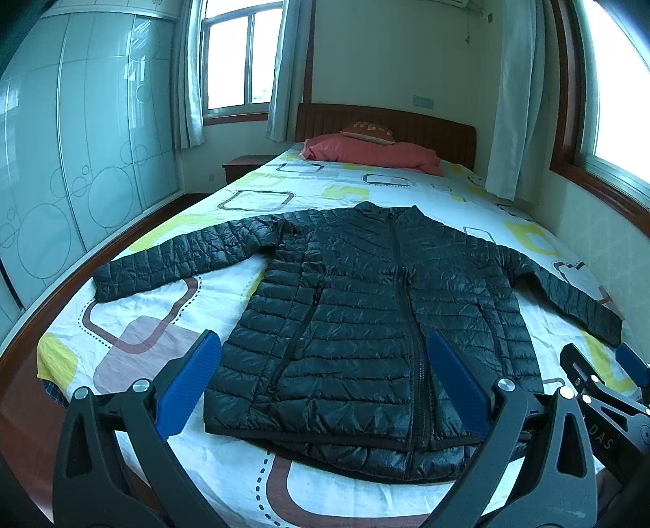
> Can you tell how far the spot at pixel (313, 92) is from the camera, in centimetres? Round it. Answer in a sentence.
The z-distance from the camera to the spot at pixel (313, 92) is 168 centimetres.
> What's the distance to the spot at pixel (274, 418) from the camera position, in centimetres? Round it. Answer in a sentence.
The spot at pixel (274, 418) lies at roughly 22 centimetres from the camera.
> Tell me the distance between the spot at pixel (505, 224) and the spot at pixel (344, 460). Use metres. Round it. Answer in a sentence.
A straight line from the spot at pixel (505, 224) to the spot at pixel (344, 460) would be 0.97 metres long.
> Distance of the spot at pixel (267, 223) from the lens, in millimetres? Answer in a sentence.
Looking through the camera, the spot at pixel (267, 223) is about 584 millimetres away.
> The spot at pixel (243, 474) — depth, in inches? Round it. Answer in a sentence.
The spot at pixel (243, 474) appears at a camera distance of 7 inches.
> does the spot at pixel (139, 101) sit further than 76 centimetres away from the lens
yes
